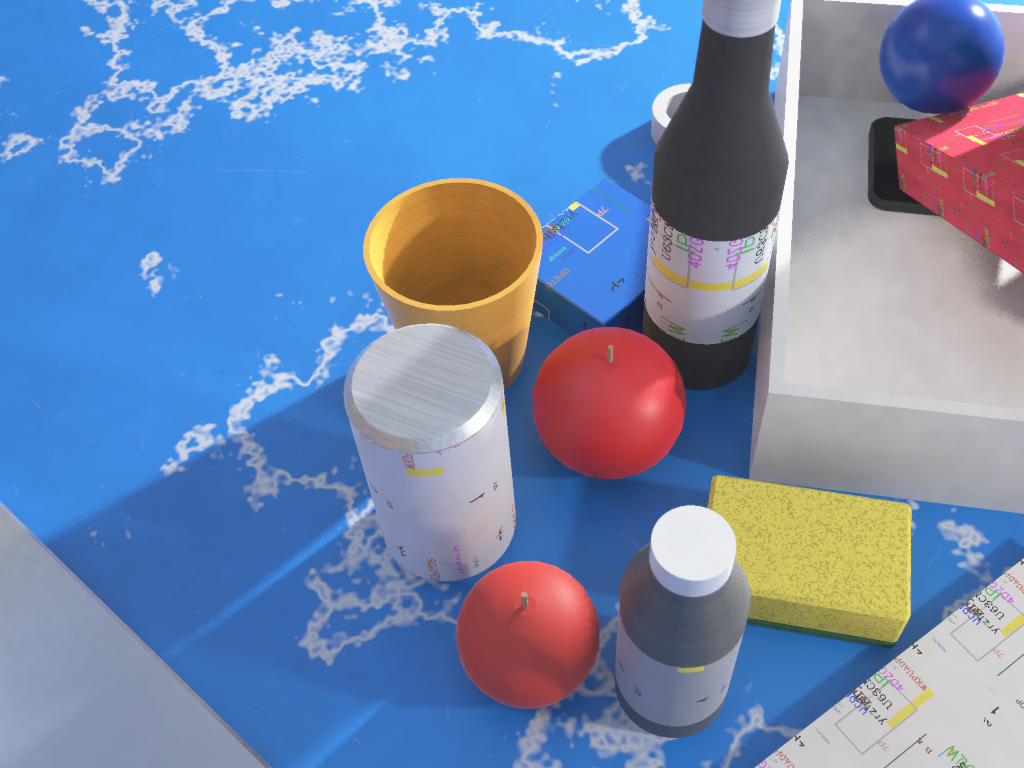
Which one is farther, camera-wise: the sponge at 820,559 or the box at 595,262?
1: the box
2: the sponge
1
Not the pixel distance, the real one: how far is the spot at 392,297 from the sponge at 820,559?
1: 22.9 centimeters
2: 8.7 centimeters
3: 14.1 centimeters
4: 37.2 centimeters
1
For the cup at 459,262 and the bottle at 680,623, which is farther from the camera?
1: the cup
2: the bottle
1
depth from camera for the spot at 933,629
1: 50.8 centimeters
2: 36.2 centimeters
1
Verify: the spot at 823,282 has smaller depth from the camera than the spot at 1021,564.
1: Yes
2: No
2
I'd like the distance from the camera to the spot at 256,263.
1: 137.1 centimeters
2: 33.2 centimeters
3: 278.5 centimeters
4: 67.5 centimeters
4
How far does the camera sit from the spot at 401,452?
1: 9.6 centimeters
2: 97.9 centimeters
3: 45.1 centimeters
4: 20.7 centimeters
3
